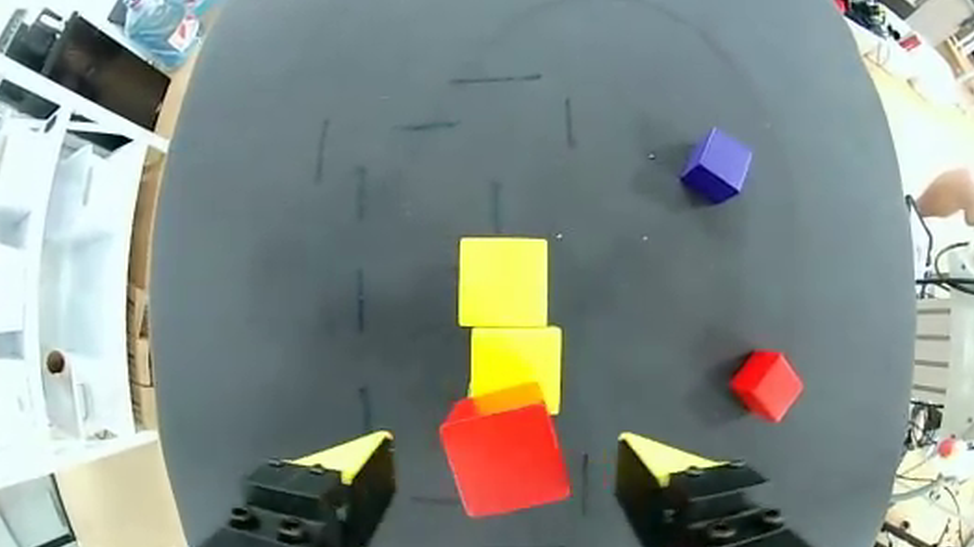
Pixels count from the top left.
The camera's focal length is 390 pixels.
Suppose someone pokes the small purple cube at (717, 169) so it slides right in the picture; does it go toward the centre or away from the centre of the frame?
away from the centre
If a loop walks image rows from top to bottom, which of the yellow cube at (503, 271) or the red cube at (507, 462) does it hit last?
the red cube
Should I advise someone starting from the small purple cube at (717, 169) to search to the right in the image for the red cube at (507, 462)?
no
